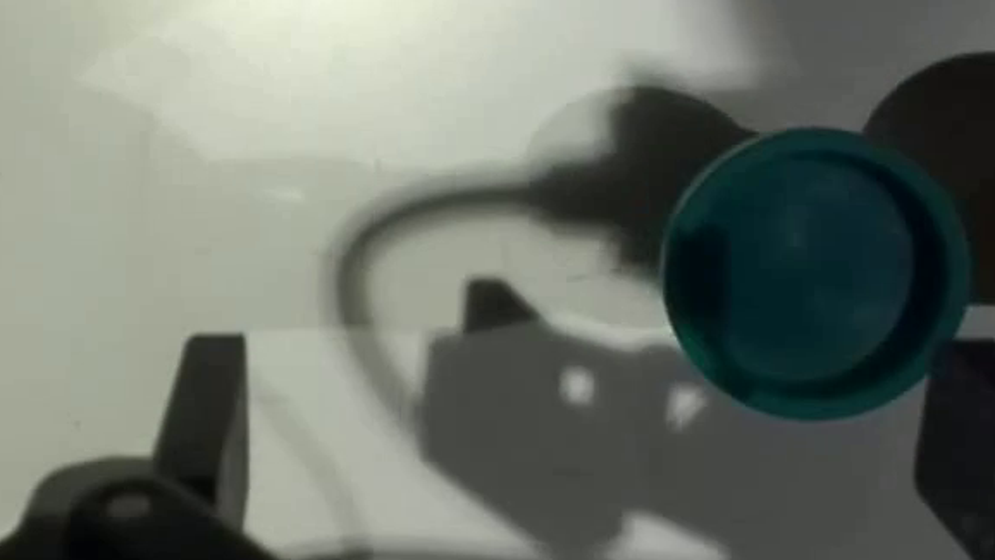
From the image, the width of the teal pot at x=815, y=274 is estimated at 5.1 centimeters.
The distance from the camera to the teal pot at x=815, y=274 is 22.2 centimeters.
